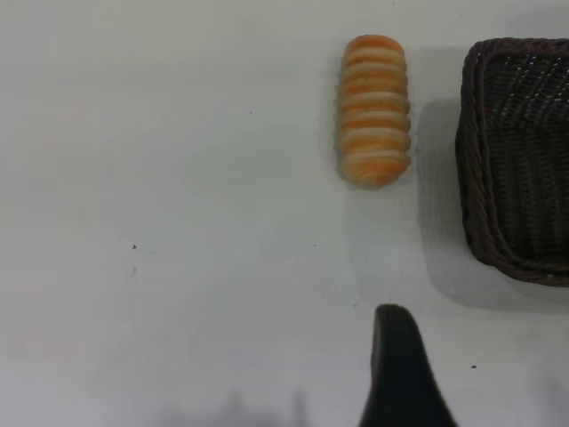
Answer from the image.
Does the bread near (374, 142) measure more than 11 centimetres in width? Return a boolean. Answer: False
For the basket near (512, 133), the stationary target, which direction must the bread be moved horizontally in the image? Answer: Right.
